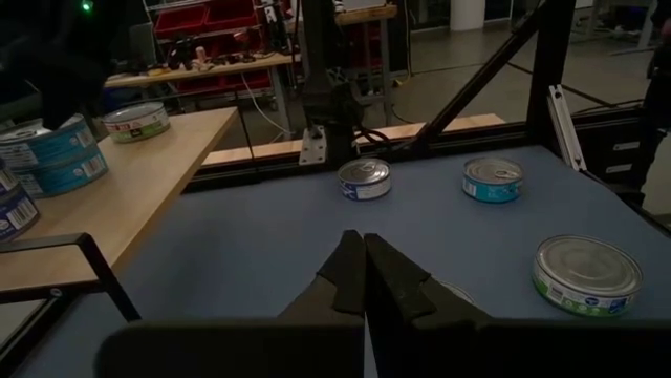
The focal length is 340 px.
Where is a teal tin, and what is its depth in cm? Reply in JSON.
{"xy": [47, 182], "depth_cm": 34.9}
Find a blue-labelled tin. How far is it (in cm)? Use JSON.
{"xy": [493, 174], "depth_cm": 49.2}
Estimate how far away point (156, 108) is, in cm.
49.5
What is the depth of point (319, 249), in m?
0.45
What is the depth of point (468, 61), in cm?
405.5
